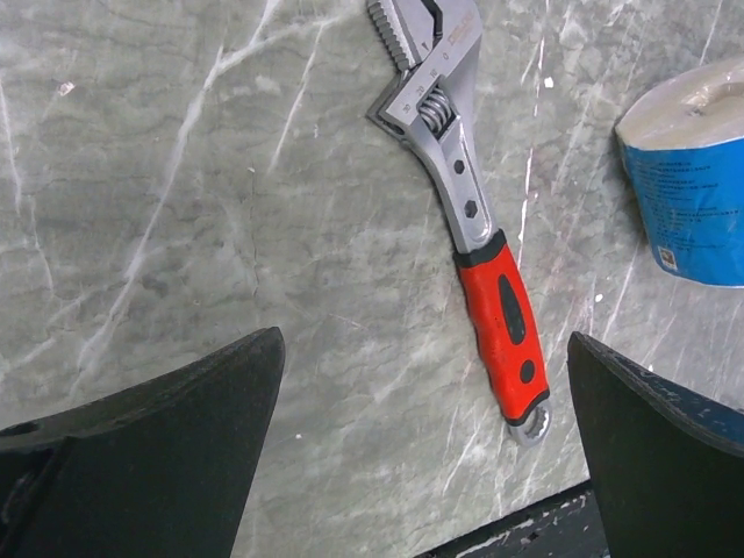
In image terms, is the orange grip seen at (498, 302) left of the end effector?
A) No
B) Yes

A)

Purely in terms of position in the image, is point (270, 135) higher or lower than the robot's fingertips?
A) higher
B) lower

A)

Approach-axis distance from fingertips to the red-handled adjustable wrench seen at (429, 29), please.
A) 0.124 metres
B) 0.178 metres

A)

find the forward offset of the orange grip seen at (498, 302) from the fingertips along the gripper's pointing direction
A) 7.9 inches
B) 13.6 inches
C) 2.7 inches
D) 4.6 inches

C)

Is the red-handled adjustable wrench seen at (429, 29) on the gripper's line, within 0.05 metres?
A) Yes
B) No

A)

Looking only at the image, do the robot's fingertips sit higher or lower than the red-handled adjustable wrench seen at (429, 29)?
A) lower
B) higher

A)

